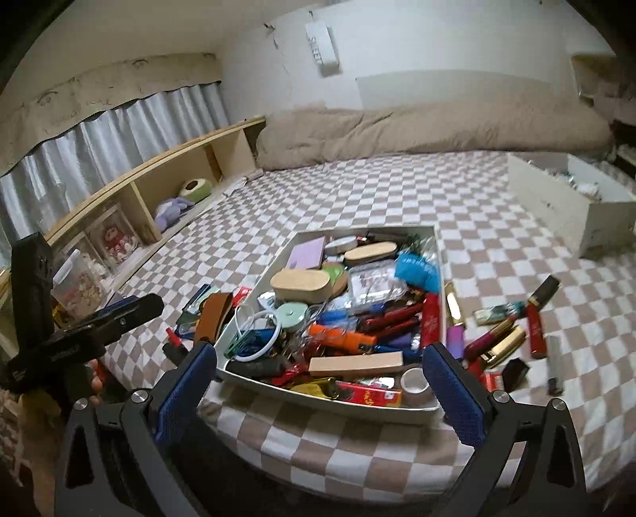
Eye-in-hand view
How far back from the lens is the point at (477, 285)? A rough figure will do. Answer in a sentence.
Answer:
In camera coordinates, the point at (477, 285) has a depth of 31 cm.
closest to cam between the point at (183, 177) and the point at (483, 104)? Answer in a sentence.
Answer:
Between the point at (183, 177) and the point at (483, 104), the one closer to the camera is the point at (483, 104).
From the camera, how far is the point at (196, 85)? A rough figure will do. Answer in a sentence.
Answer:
Relative to the camera, the point at (196, 85) sits at a depth of 101 cm.
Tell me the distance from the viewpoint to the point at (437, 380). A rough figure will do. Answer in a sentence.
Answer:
The point at (437, 380) has a depth from the camera of 9 cm.
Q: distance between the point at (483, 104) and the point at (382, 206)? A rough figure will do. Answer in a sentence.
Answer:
Taking depth into account, the point at (483, 104) and the point at (382, 206) are 81 cm apart.
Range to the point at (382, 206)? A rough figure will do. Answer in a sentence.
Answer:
Measured from the camera, the point at (382, 206) is 59 cm away.
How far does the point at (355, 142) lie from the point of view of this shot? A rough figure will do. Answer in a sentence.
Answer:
The distance from the camera to the point at (355, 142) is 99 cm.
